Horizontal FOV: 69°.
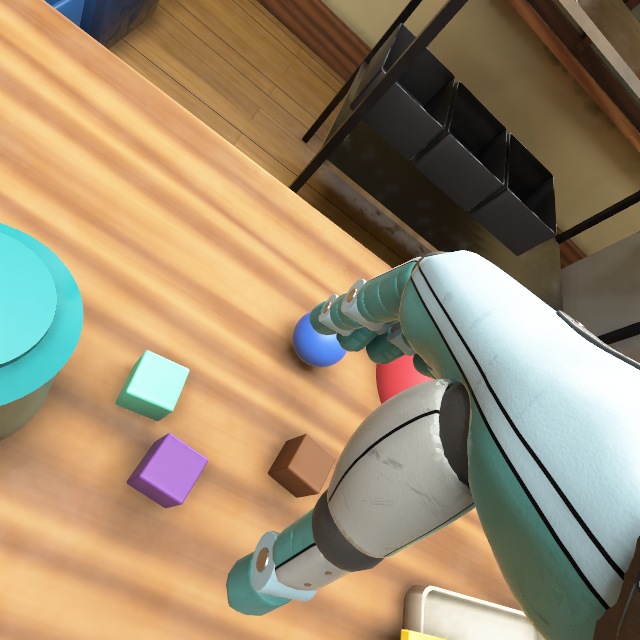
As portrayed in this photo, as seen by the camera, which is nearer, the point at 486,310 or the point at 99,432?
the point at 486,310

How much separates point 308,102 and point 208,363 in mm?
1745

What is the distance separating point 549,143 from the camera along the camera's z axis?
84.92 inches

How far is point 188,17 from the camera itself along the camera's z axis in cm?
167.7

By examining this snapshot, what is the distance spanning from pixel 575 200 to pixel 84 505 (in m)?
2.59

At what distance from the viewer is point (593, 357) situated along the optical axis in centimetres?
8.4

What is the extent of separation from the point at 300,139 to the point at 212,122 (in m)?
0.37

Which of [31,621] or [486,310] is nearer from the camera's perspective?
[486,310]

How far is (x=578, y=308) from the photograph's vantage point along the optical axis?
1615 mm

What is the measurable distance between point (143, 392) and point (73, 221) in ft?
0.57

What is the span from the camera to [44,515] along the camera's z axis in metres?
0.31

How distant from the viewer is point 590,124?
2.05m

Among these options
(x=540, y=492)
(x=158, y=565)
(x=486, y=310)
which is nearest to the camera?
(x=540, y=492)

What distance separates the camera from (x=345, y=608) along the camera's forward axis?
41.0 centimetres

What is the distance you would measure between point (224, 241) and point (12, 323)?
28.6cm

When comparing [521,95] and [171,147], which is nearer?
[171,147]

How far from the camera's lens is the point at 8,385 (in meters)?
0.22

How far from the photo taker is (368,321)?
0.18 meters

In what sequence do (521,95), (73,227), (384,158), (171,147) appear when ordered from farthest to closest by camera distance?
1. (521,95)
2. (384,158)
3. (171,147)
4. (73,227)

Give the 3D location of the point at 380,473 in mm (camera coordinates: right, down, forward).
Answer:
(13, 33, 100)

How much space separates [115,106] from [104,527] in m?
0.40

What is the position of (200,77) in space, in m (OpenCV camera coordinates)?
(-0.413, -0.838, 1.592)

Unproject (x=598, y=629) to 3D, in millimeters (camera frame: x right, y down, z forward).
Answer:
(38, 42, 62)
